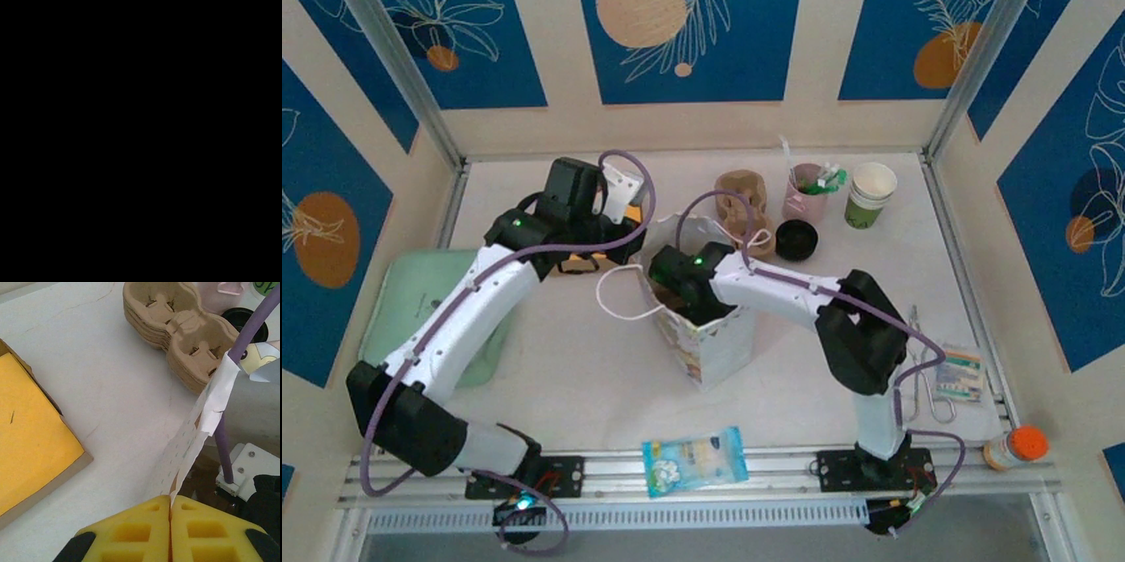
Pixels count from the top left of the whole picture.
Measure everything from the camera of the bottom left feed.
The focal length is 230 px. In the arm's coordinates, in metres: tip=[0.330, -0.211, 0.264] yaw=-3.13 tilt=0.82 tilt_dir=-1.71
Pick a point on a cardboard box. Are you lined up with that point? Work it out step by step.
Cardboard box: pixel (20, 434)
Where the gripper would land if lowered vertically: (144, 508)
Gap right in the picture ≈ -0.171 m
Gap up in the picture ≈ 0.096 m
Picture right, in the arm's axes = (cos(yaw), sin(yaw)) = (cos(-3.13), sin(-3.13)) = (-1.000, -0.012)
Picture up, in the arm's axes = (-sin(yaw), cos(yaw)) = (0.012, -1.000)
Move = gap right × picture right + gap up × picture up = -0.171 × (-1.000, -0.012) + 0.096 × (0.012, -1.000) = (0.172, -0.094) m
New position = tip + move = (0.330, -0.211) + (0.172, -0.094) = (0.502, -0.305) m
Distance to move = √(0.172² + (-0.094)²) = 0.196 m
Lined up (within 0.02 m)? 0.196 ≥ 0.02, so no
